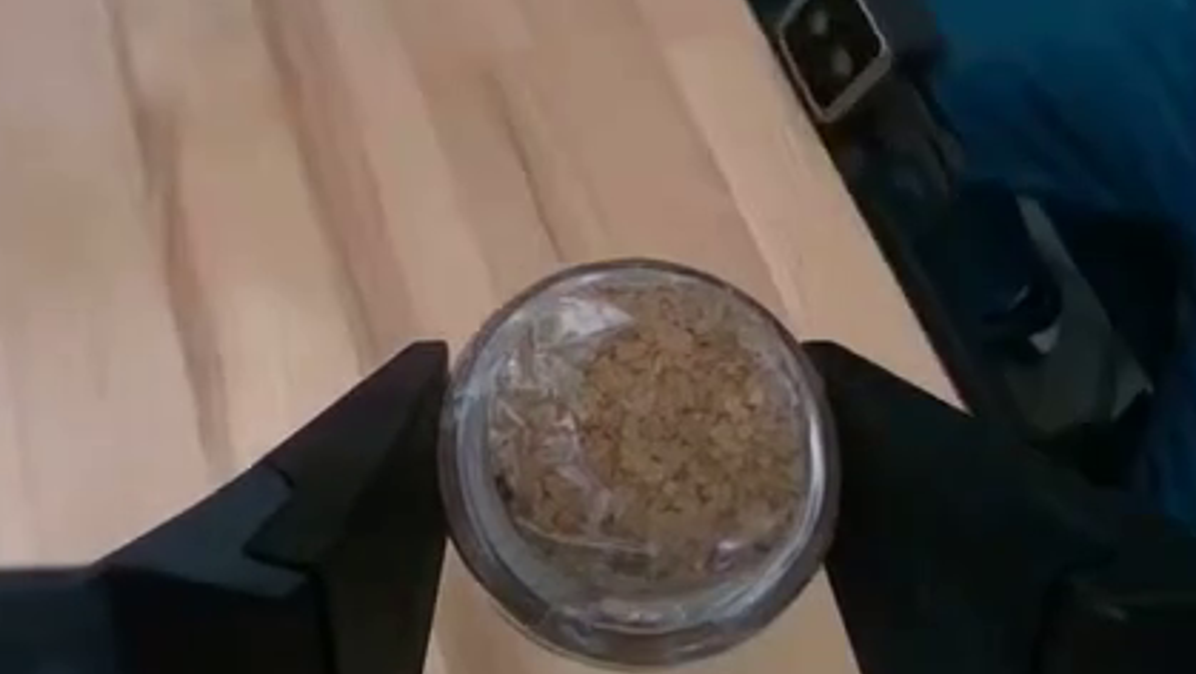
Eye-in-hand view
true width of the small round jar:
4 centimeters.
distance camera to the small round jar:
9 centimeters.
